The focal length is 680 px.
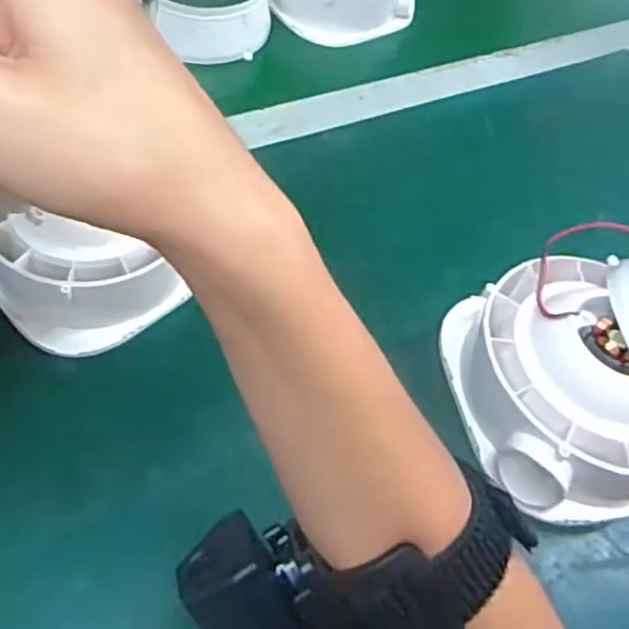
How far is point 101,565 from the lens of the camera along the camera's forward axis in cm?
34.2

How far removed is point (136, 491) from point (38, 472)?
0.167 ft

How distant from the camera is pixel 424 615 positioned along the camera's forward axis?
224 mm

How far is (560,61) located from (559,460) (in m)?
0.409

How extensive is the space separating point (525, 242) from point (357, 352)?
0.320 meters

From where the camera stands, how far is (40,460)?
0.361 m

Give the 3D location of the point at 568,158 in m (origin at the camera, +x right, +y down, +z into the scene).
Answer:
(0.196, -0.126, 0.534)

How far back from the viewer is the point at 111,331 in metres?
0.395

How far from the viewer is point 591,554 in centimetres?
38.5

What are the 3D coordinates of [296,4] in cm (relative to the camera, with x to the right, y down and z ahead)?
(-1.6, -29.0, 59.1)

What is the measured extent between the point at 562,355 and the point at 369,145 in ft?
0.740

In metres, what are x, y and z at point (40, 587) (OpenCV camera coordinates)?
(-0.125, 0.118, 0.331)

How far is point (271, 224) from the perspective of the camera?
0.588 ft

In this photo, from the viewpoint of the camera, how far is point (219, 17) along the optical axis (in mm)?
540

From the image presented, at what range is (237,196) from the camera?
0.566ft

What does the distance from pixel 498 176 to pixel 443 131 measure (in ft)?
0.198

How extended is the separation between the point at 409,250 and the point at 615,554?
0.202 meters

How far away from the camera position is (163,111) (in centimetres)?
15.9
